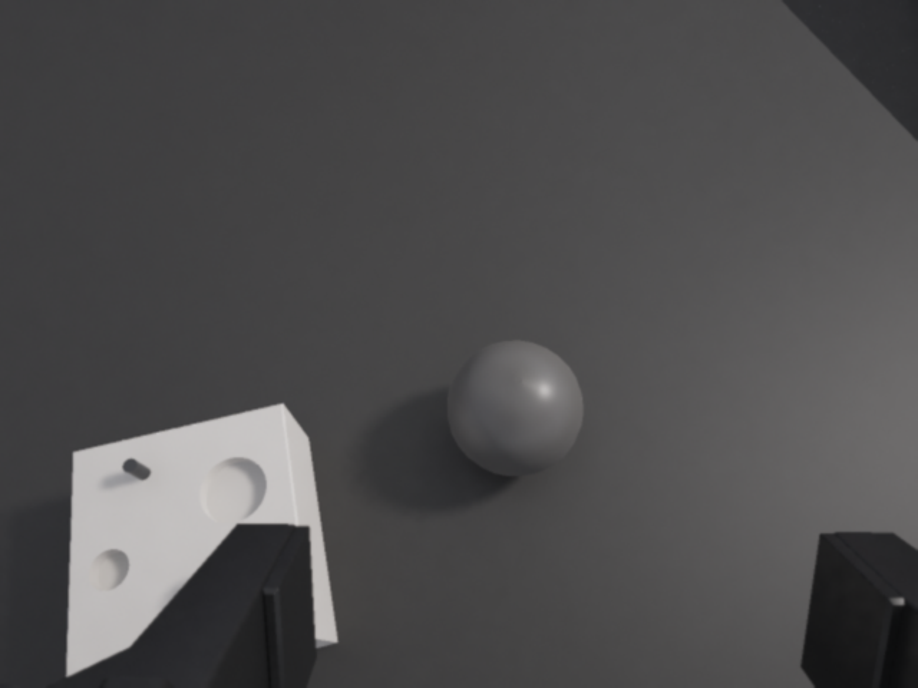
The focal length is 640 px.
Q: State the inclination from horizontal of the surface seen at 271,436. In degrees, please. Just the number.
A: 0
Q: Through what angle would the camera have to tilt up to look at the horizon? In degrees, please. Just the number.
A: 63
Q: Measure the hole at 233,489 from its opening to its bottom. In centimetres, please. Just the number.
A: 0.5
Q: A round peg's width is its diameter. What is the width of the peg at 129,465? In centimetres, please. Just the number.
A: 0.4
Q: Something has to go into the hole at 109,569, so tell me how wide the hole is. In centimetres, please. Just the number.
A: 1.1
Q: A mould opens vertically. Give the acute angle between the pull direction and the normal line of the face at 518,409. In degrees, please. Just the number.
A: 23
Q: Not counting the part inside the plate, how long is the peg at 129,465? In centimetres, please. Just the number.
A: 0.8
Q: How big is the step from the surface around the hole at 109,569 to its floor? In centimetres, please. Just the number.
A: 0.5
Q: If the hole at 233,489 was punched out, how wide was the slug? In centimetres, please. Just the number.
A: 1.9
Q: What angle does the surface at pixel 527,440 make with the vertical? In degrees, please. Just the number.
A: 41
